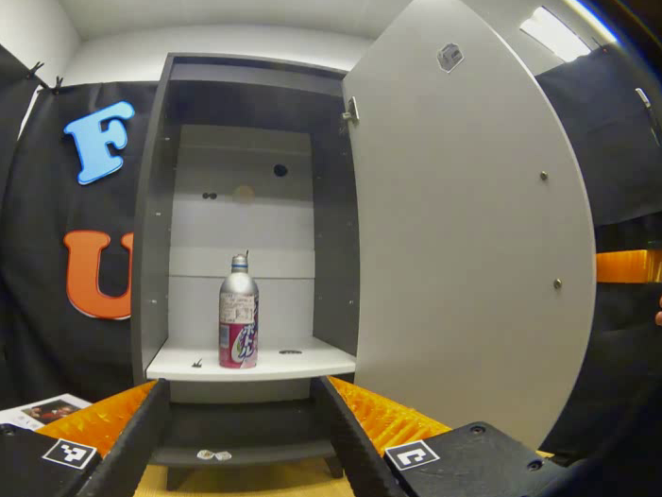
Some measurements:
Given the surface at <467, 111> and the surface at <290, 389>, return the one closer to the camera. surface at <467, 111>
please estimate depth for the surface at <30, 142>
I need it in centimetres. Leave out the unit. 56.8
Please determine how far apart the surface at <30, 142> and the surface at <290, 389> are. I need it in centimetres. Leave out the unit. 120.2
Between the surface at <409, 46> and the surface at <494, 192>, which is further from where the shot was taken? surface at <409, 46>
